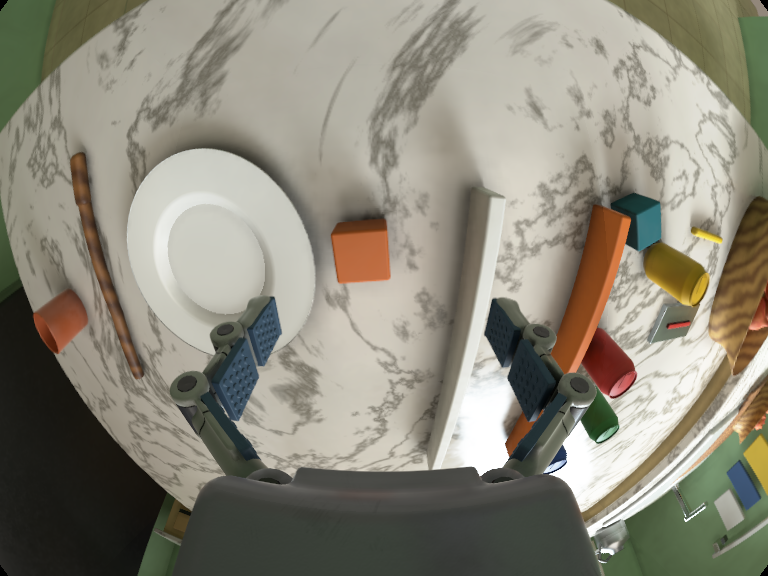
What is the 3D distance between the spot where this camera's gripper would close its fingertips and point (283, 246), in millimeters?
170

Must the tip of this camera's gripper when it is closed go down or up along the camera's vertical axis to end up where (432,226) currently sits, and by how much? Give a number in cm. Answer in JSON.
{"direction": "up", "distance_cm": 7.5}

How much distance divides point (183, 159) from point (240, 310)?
0.187 m

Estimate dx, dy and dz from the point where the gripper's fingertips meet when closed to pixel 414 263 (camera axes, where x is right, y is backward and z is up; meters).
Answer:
(0.032, -0.158, 0.039)

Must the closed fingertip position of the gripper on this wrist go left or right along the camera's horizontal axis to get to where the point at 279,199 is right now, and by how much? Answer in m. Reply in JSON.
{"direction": "left", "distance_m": 0.096}

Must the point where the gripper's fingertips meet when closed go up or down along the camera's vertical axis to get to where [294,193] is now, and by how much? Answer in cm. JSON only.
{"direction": "up", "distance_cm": 10.7}

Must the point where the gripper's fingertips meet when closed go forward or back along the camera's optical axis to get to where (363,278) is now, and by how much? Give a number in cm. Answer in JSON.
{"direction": "forward", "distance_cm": 12.1}

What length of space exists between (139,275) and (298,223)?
242 mm

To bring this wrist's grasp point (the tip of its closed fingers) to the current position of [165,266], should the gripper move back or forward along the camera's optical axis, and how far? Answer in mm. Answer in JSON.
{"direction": "forward", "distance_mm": 143}

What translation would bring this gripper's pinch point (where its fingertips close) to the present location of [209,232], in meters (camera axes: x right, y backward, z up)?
(-0.192, -0.131, 0.075)

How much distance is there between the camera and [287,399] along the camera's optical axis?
0.397 m

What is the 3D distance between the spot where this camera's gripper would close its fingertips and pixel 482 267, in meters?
0.138

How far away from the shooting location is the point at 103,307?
1.056ft

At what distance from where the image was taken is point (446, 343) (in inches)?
13.68

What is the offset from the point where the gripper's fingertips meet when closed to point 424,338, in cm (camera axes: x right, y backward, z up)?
(5.0, -20.4, -4.8)

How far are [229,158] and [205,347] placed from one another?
0.245m

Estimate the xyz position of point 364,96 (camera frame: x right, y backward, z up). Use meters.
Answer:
(-0.018, -0.220, 0.175)

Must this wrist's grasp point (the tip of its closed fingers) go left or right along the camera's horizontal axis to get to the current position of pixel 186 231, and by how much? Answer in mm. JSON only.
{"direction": "left", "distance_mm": 226}

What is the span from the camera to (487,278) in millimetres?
246

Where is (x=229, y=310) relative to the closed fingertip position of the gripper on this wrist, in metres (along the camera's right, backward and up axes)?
(-0.191, -0.177, -0.014)
